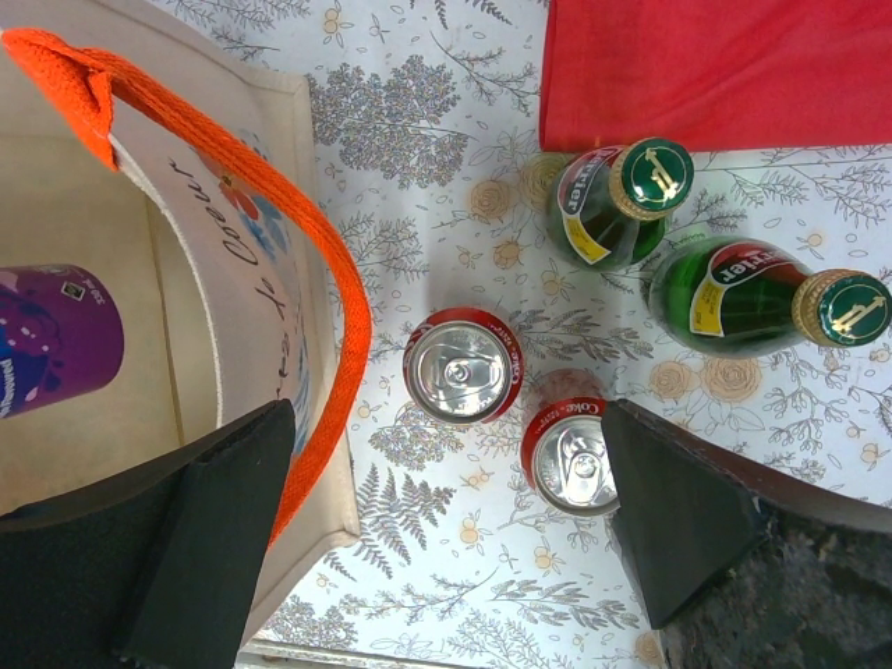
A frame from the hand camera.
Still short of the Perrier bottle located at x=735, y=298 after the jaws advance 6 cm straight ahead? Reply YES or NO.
YES
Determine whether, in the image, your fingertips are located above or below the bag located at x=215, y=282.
below
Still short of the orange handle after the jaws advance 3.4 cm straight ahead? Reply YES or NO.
YES
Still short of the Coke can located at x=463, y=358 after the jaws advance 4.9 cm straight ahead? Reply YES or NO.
YES
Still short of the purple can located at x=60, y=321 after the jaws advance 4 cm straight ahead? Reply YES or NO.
YES
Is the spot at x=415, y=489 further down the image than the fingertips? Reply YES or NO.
YES
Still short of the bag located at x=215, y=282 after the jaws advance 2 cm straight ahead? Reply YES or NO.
YES
